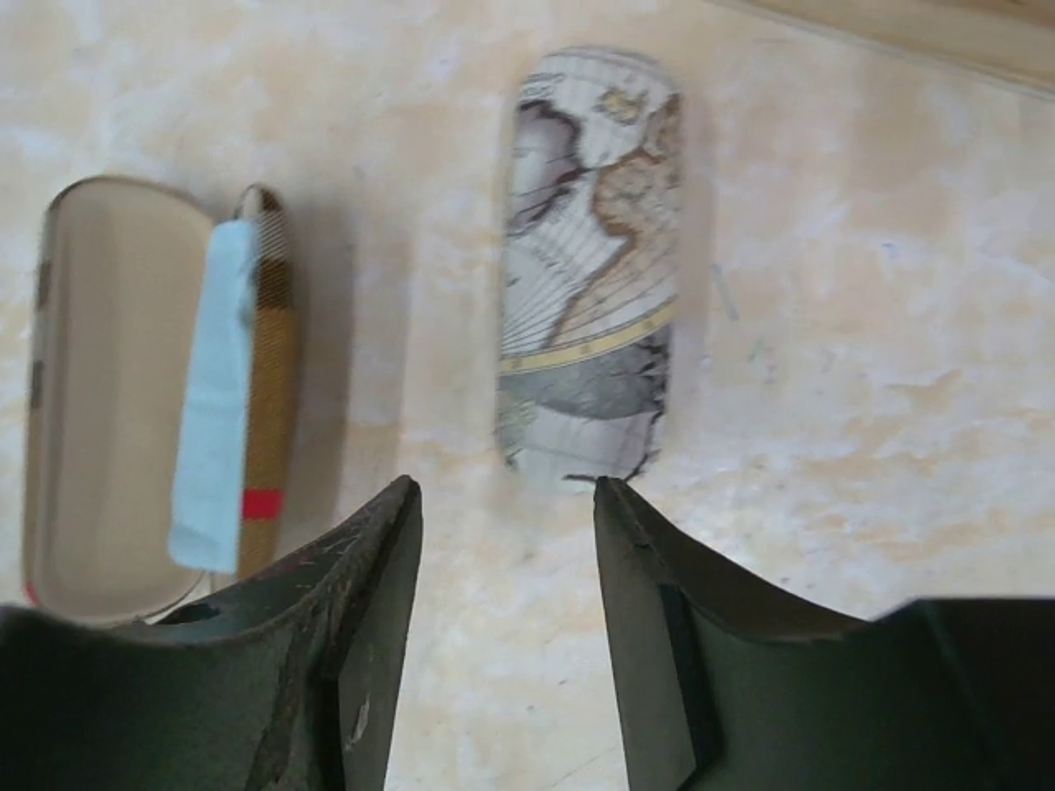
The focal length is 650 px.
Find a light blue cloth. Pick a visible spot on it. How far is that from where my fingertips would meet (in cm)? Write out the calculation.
Where the fingertips would meet: at (511, 488), depth ~ 14.9 cm
Light blue cloth: at (210, 457), depth ~ 24.5 cm
Forward = object depth - fingertip depth = 24.5 - 14.9 = 9.6 cm
Right of the fingertips ~ -11.7 cm
Down from the fingertips ~ 0.1 cm
Straight-line distance = sqrt(forward**2 + right**2 + down**2) = sqrt(9.6**2 + (-11.7)**2 + 0.1**2) = 15.1 cm
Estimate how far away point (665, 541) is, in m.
0.103
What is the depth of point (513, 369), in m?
0.220
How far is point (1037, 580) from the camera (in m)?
0.246
